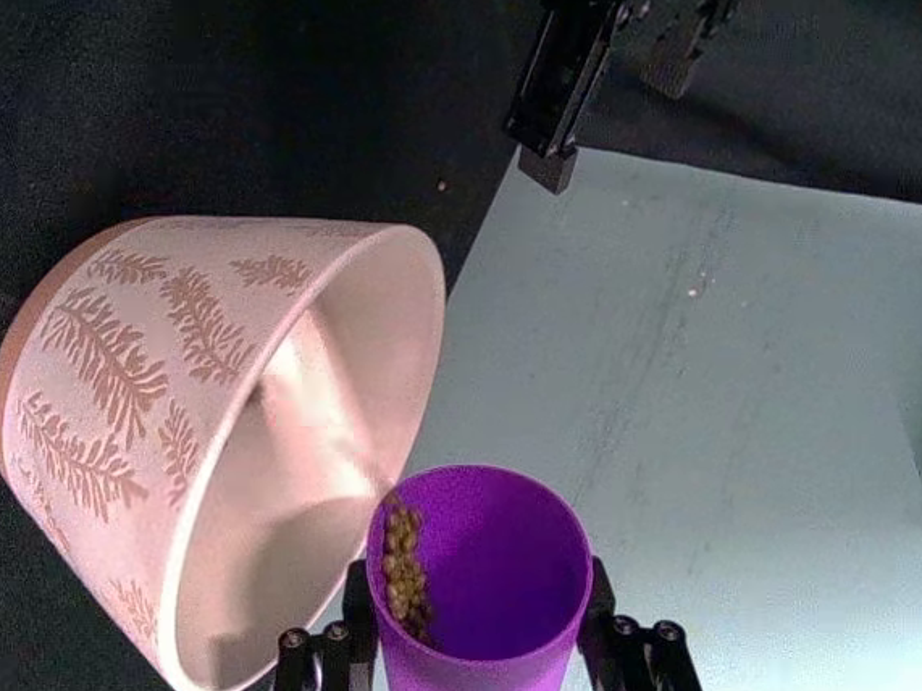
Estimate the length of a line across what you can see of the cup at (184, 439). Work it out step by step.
True size ≈ 9.7 cm
Opposite edges: (101, 603), (297, 220)
Apparent size = √((297 − 101)² + (603 − 220)²) = 430 px
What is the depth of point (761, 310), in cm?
73.5
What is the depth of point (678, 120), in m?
0.709
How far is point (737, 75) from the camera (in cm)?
69.3
